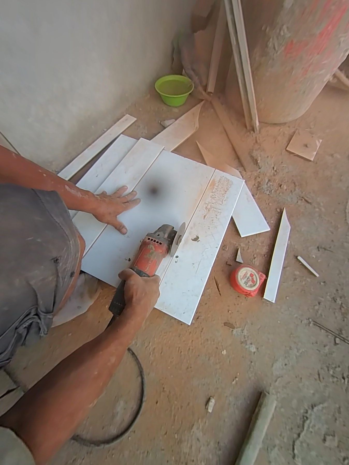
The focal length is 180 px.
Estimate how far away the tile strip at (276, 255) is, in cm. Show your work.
Edge pixels: (285, 209), (265, 300)
Actual span ~ 27.5 cm
Span in the image = sqrt((285 - 265)**2 + (300 - 209)**2) = 93 px
Distance from the camera = focal length * actual span / span in the image = 180 * 27.5 / 93 = 53.2 cm
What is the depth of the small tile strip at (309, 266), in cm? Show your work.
Edge pixels: (296, 256), (318, 277)
Actual span ~ 8.8 cm
Span in the image = sqrt((318 - 296)**2 + (277 - 256)**2) = 30 px
Distance from the camera = focal length * actual span / span in the image = 180 * 8.8 / 30 = 52.8 cm
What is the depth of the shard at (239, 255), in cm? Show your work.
Edge pixels: (238, 248), (242, 263)
Actual span ~ 4.7 cm
Span in the image = sqrt((242 - 238)**2 + (263 - 248)**2) = 16 px
Distance from the camera = focal length * actual span / span in the image = 180 * 4.7 / 16 = 52.9 cm
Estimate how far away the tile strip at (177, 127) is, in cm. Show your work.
Edge pixels: (154, 142), (204, 102)
Actual span ~ 26.7 cm
Span in the image = sqrt((204 - 154)**2 + (142 - 102)**2) = 64 px
Distance from the camera = focal length * actual span / span in the image = 180 * 26.7 / 64 = 75.1 cm
